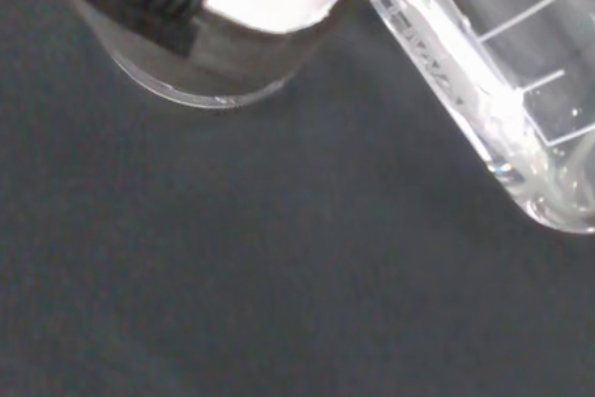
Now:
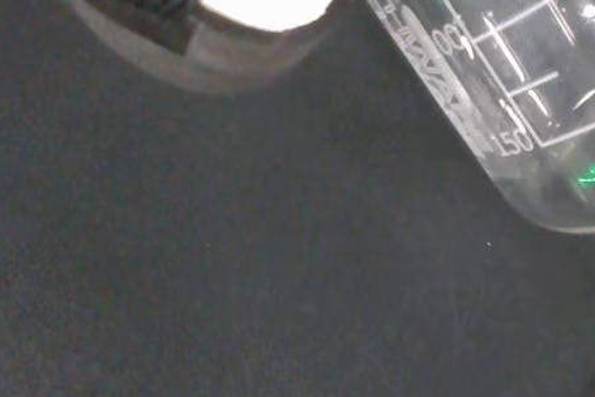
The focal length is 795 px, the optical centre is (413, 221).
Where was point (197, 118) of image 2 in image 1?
[290, 214]
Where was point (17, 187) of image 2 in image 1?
[114, 303]
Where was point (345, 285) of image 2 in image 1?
[472, 378]
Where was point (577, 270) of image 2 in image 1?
out of view
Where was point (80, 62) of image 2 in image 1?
[168, 172]
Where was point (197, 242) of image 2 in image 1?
[302, 343]
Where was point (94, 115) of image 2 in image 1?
[186, 223]
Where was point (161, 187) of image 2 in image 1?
[259, 289]
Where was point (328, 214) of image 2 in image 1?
[441, 301]
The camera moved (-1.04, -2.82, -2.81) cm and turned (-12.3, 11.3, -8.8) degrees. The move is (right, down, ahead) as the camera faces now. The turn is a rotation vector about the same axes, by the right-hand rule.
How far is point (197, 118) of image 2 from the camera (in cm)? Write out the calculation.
Match in image 1: (290, 214)
Lens distortion: small
Without the rotation = (290, 214) rotated by (12.3, -11.3, 8.8) degrees = (133, 2)
Disparity in y = 2 - 118 = -116 px
Pixels from centre = 2 - 221 = -219 px
Depth = (focal length * move down - pixels from centre * move ahead) / disparity = (795 * (-2.82) - (-219) * (-2.81)) / (-116) = (-2241.9 - 615.39) / (-116) = -2857.29 / (-116) = 24.6 cm
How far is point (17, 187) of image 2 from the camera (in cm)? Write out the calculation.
Match in image 1: (114, 303)
Lens distortion: small
Without the rotation = (114, 303) rotated by (12.3, -11.3, 8.8) degrees = (-82, 66)
Disparity in y = 66 - 187 = -121 px
Pixels from centre = 66 - 221 = -155 px
Depth = (focal length * move down - pixels from centre * move ahead) / disparity = (795 * (-2.82) - (-155) * (-2.81)) / (-121) = (-2241.9 - 435.55) / (-121) = -2677.45 / (-121) = 22.1 cm
